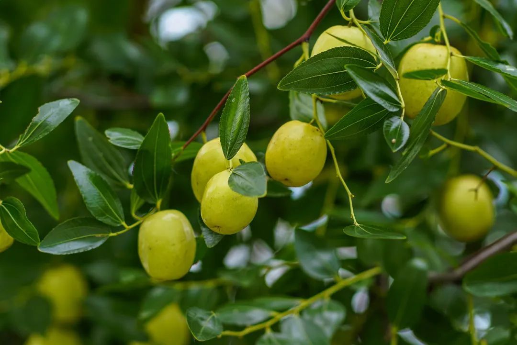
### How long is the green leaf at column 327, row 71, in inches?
Estimated 1.6 inches.

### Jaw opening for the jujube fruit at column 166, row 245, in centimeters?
2.6 centimeters

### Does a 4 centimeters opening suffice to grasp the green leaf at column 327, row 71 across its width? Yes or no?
yes

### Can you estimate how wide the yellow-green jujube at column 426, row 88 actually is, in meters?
Somewhere near 0.031 meters.

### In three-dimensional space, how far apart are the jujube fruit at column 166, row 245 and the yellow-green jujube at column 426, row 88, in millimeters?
Approximately 135 millimeters.

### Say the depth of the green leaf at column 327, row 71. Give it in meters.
The depth is 0.376 meters.

